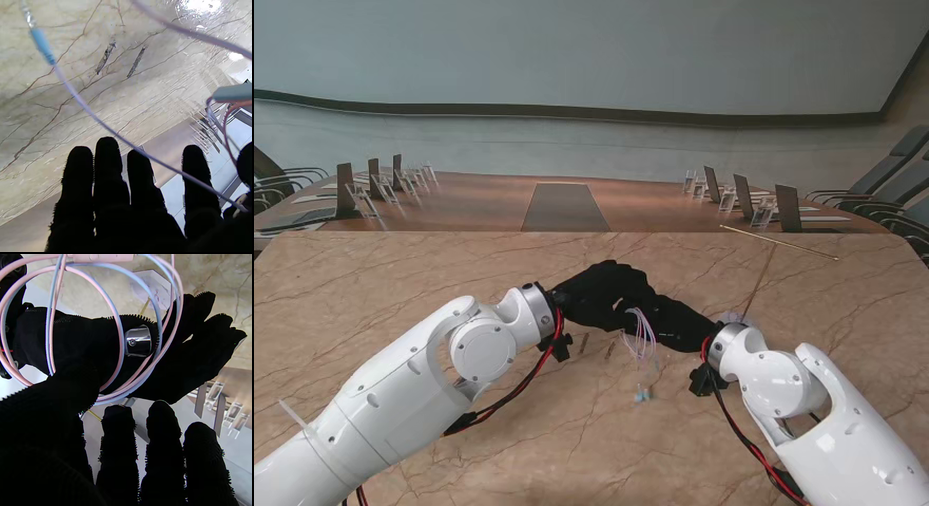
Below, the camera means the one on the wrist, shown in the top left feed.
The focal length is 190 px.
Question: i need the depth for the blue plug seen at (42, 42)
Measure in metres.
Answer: 0.166 metres.

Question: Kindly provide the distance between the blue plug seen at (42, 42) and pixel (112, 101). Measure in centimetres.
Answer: 14.0 centimetres.

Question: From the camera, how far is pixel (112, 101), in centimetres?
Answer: 29.4 centimetres.

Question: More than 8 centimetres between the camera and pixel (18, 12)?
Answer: Yes.

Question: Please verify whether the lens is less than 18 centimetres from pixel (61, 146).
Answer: No.

